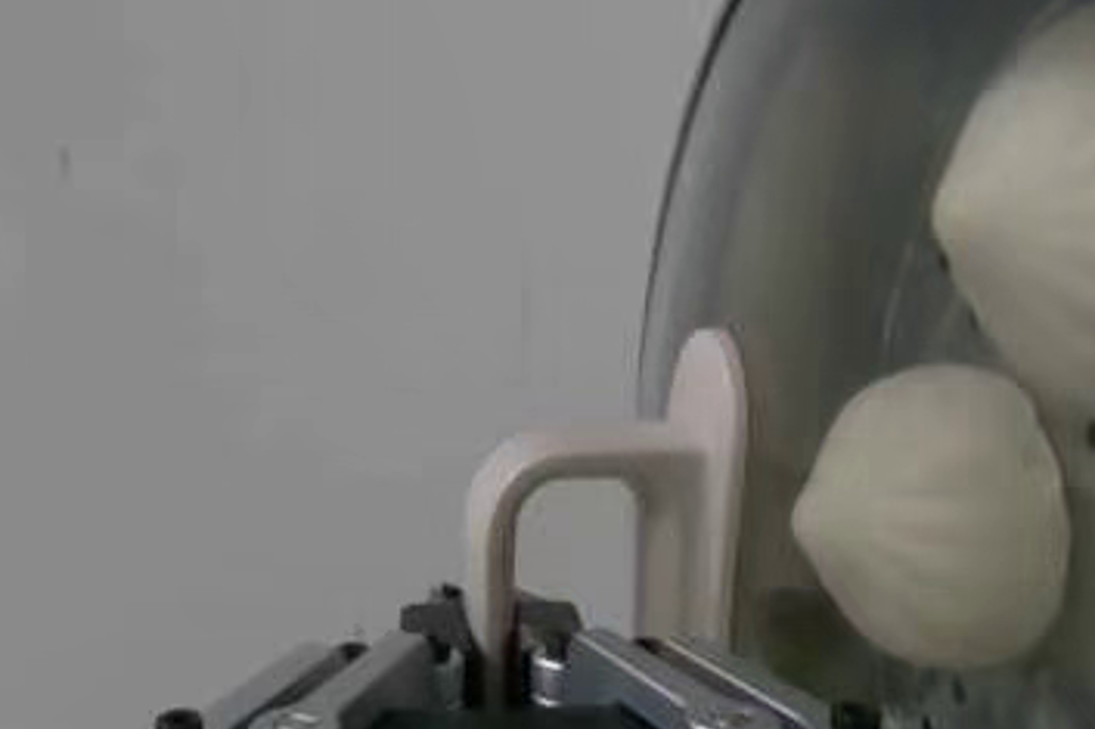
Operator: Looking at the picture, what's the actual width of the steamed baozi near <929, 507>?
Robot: 6.1cm.
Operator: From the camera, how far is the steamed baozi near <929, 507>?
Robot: 24.1cm.
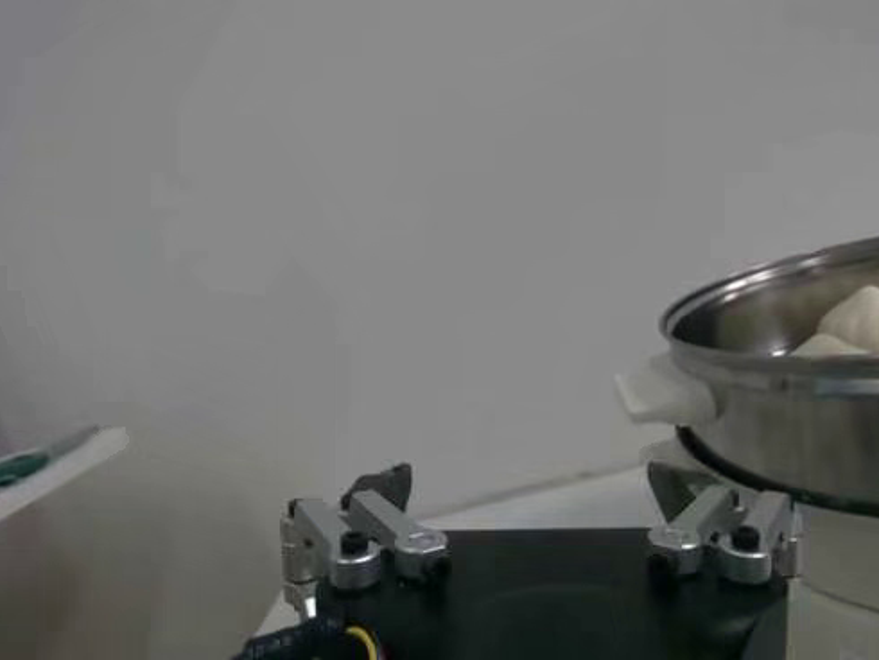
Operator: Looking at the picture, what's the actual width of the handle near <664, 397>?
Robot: 4.3cm.
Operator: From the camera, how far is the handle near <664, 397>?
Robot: 32.7cm.
